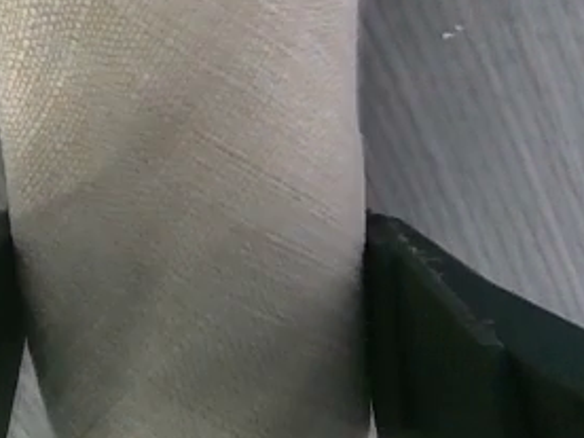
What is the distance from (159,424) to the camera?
123 mm

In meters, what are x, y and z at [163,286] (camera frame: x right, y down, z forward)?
(-0.018, 0.009, 0.116)

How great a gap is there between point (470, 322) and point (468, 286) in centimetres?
1.4

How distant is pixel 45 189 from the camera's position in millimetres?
112

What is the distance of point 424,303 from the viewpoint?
11.4 centimetres

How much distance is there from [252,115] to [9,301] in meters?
0.051

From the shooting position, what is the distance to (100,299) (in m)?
0.117

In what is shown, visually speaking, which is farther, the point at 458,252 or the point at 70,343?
the point at 458,252

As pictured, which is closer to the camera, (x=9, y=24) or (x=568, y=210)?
(x=9, y=24)

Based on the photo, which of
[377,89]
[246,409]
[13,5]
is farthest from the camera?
[377,89]

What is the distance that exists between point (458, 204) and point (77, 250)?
8.1 centimetres

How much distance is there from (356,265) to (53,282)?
0.147 feet

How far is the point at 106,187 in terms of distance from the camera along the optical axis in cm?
11.0

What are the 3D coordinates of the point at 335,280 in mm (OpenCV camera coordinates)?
(6, 9, 123)

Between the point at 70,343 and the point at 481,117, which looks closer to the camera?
the point at 70,343

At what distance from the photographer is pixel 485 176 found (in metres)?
0.164

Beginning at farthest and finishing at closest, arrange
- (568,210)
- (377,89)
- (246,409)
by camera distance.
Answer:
(568,210) > (377,89) > (246,409)

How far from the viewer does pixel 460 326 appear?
0.323ft

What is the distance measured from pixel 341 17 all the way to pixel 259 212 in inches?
1.14

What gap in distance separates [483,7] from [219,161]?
66 millimetres

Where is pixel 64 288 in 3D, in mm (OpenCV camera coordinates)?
(-33, 10, 118)

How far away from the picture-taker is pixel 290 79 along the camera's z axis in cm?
11.0

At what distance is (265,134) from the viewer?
0.111 meters
